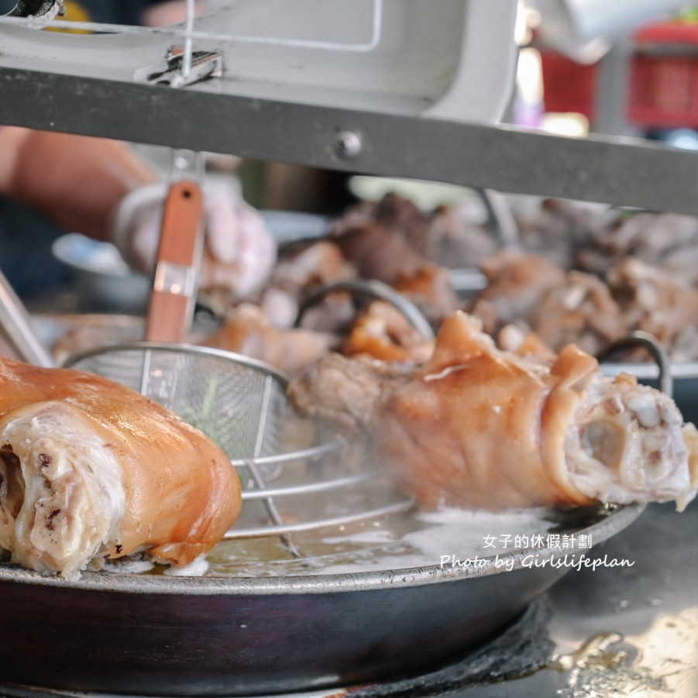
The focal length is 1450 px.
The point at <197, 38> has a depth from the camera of 59.6cm.
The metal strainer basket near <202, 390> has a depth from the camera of 85.5cm.
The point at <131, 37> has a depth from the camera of 61.4cm.
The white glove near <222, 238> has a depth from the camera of 106.5cm.
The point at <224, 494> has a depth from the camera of 68.0cm.
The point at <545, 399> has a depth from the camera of 73.5cm.
